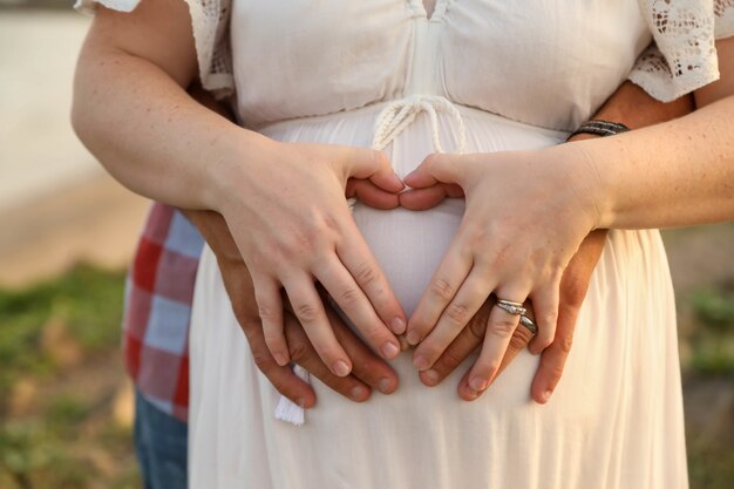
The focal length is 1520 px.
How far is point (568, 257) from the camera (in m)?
1.09
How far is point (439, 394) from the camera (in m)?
1.12
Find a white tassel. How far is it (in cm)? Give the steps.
Location: (290, 406)
Edges: (287, 422), (300, 366)
Apparent size = √((300 - 287)² + (422 - 366)²) = 57 px
Physical size ≈ 4.4 cm
Distance from the camera = focal length · physical size / apparent size = 1520 · 4.4 / 57 = 117.3 cm
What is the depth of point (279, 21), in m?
1.15
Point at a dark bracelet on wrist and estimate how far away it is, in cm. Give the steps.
Location: (599, 128)
Edges: (566, 137), (627, 127)
Apparent size = √((627 - 566)² + (137 - 127)²) = 62 px
Physical size ≈ 4.7 cm
Distance from the camera = focal length · physical size / apparent size = 1520 · 4.7 / 62 = 115.2 cm
